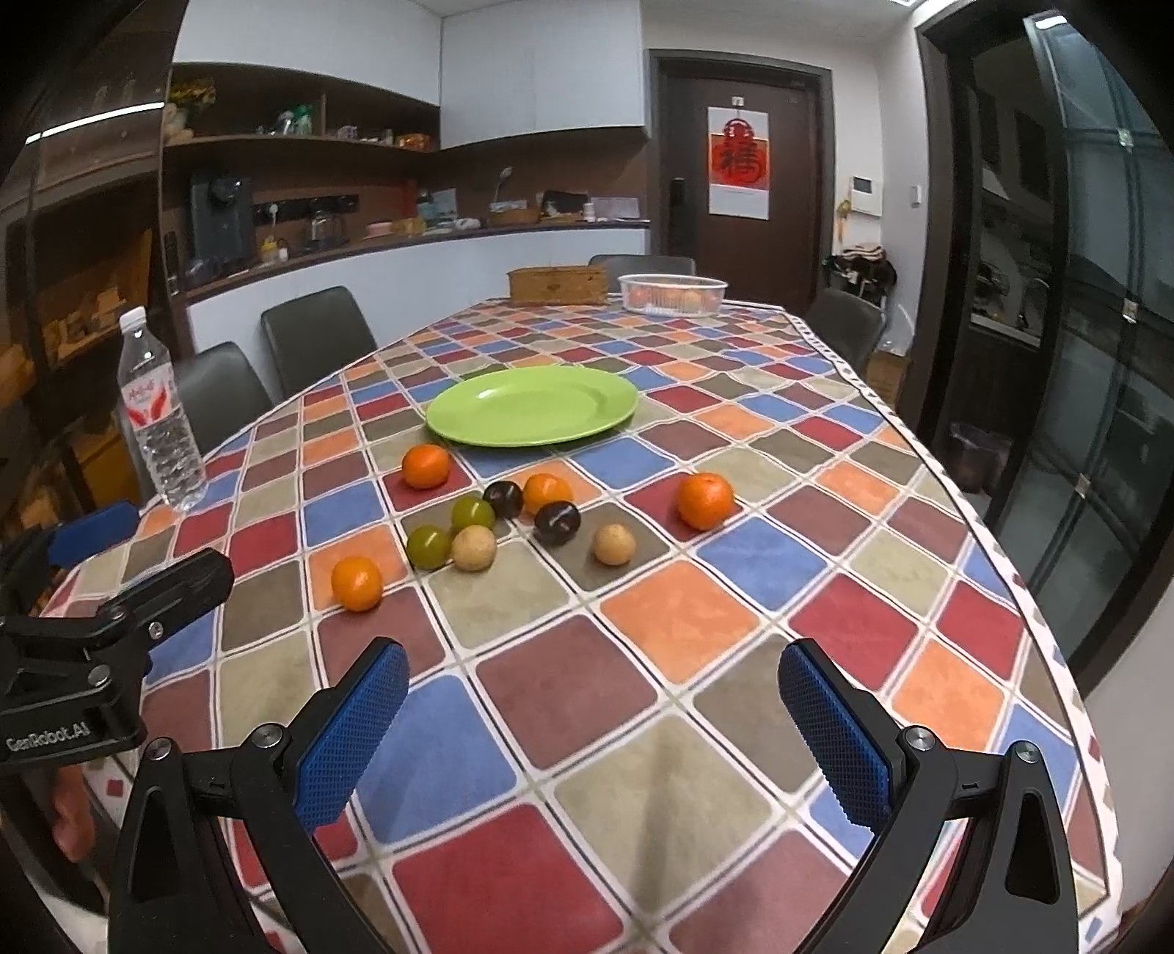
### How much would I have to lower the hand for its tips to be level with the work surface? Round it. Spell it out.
three inches

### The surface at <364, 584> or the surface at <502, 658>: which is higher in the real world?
the surface at <364, 584>

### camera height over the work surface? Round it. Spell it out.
seven inches

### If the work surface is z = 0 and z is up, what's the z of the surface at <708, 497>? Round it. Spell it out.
one inch

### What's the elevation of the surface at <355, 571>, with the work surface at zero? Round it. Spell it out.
one inch

